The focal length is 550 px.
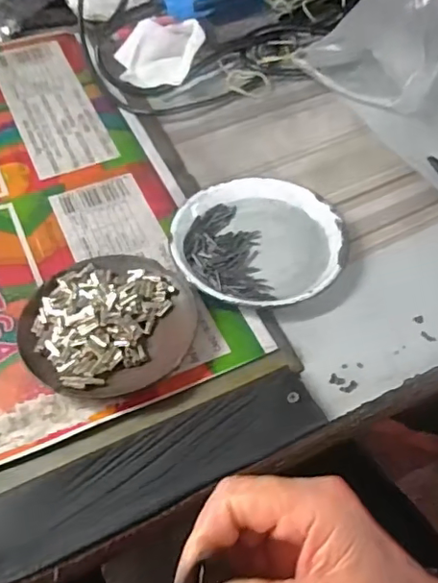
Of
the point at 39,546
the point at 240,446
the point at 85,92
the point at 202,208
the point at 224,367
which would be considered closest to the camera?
the point at 39,546

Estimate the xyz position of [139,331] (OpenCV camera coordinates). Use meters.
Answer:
(-0.053, 0.029, 0.379)

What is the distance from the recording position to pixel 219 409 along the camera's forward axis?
1.130 ft

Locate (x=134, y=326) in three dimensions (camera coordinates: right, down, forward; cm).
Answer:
(-5.6, 2.5, 37.8)

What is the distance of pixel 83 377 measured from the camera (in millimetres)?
354

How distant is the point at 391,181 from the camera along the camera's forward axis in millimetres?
490

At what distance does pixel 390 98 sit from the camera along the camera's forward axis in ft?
1.77

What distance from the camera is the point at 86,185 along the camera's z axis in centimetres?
49.2

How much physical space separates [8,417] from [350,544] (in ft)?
0.79

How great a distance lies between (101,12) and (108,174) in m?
0.23

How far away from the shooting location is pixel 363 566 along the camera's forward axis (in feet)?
0.64

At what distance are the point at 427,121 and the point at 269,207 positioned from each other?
200mm

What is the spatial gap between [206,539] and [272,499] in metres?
0.03

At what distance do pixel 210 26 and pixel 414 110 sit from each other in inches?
8.93

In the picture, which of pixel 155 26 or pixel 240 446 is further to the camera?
pixel 155 26

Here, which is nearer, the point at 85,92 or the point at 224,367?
the point at 224,367

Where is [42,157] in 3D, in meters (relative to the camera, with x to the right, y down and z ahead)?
(-0.151, -0.114, 0.518)

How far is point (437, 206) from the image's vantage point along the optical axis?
46.8cm

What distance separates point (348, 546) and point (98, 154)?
415mm

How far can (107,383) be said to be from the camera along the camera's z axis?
35.4 cm

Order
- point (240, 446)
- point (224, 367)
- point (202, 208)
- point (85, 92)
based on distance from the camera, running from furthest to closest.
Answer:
point (85, 92) → point (202, 208) → point (224, 367) → point (240, 446)

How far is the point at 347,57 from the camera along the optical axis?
56.0 cm

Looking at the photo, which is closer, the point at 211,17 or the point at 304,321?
the point at 304,321
